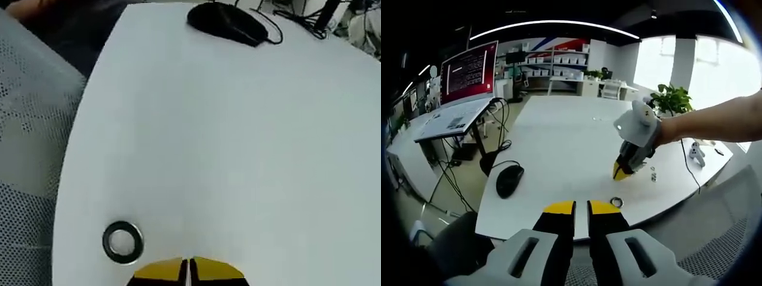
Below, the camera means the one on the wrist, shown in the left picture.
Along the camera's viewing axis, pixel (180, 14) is 29 centimetres out.
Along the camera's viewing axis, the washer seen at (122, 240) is 15 centimetres out.
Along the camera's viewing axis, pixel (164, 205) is 16 centimetres out.
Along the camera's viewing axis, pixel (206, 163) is 18 centimetres out.
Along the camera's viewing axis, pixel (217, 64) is 23 centimetres out.
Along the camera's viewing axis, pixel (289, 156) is 19 centimetres out.
